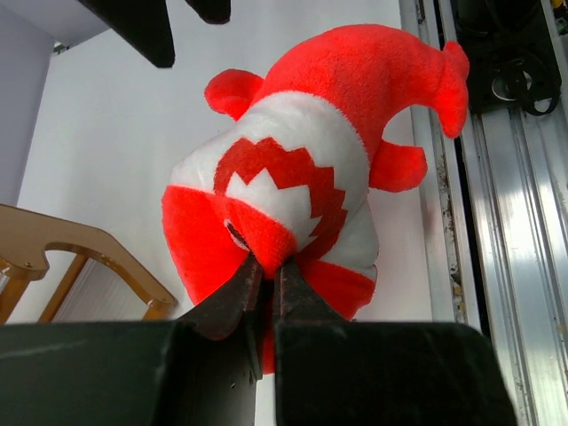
Find the depth of the surface at (84, 217).
About 21.2 inches.

camera to the surface at (273, 239) distance pls
About 4.8 inches.

Is the surface at (24, 44) further back in the scene than the surface at (140, 230)?
Yes

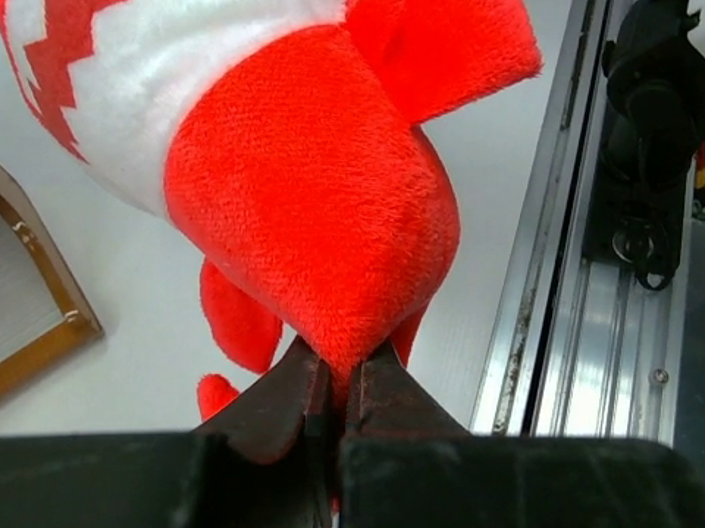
Find the depth of the surface at (175, 377).
About 16.8 inches.

camera to the surface at (256, 9) distance pls
About 4.6 inches.

Is the surface at (200, 53) further back in the scene than the surface at (454, 170)?
No

